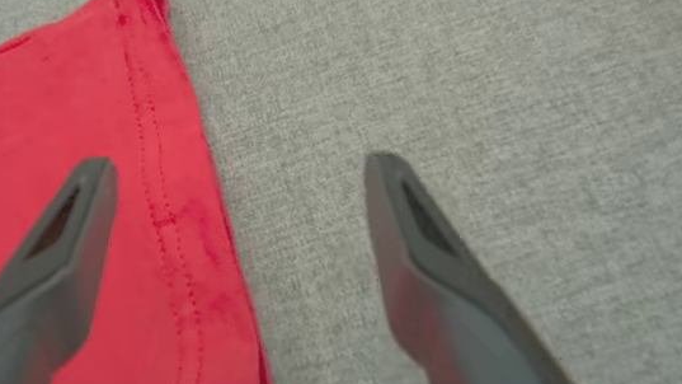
please estimate depth for the spot at pixel (334, 383)
(Unit: inches) It's about 5.2 inches away.
Say whether the spot at pixel (85, 45) is located less than 4 inches from the camera that shot this. Answer yes or no. no
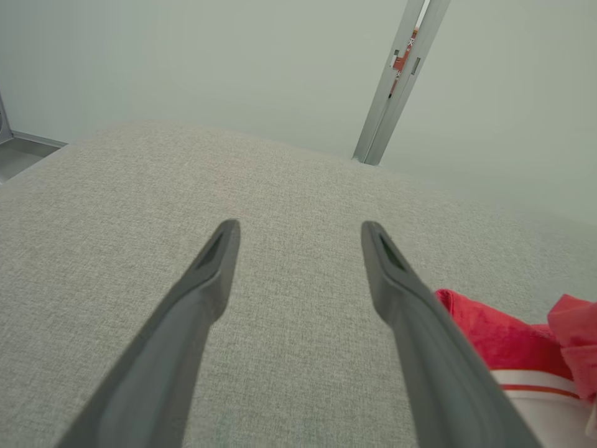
please estimate depth for the spot at pixel (223, 345)
(Unit: inches) It's about 7.6 inches away.
Say whether the spot at pixel (307, 410) is located less than 10 inches from the camera that shot this. Answer yes or no. yes
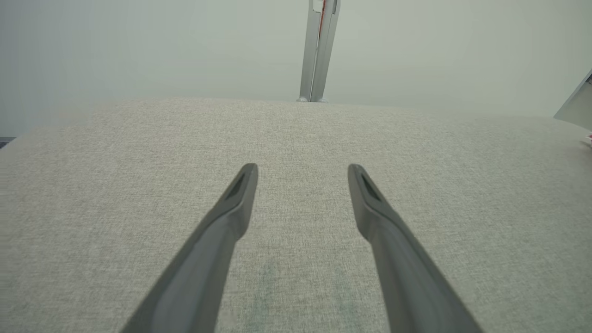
please estimate depth for the spot at pixel (450, 133)
(Unit: inches) It's about 12.7 inches away.
Say whether the spot at pixel (334, 232) is located less than 10 inches from the camera that shot this. Answer yes or no. yes
